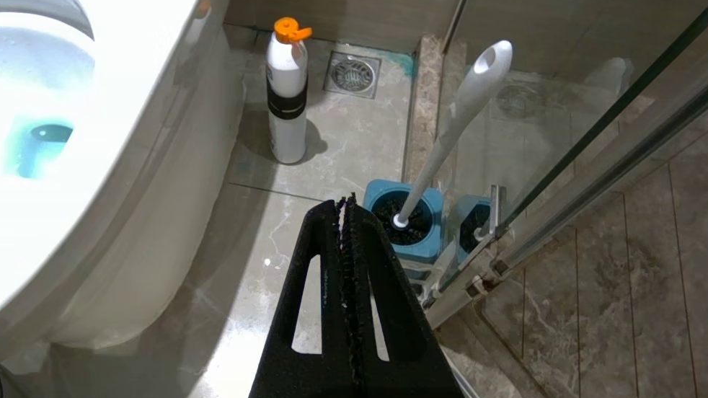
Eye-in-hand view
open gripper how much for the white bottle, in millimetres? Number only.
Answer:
55
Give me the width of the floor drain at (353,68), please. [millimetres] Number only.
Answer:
94
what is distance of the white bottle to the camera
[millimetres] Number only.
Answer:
598
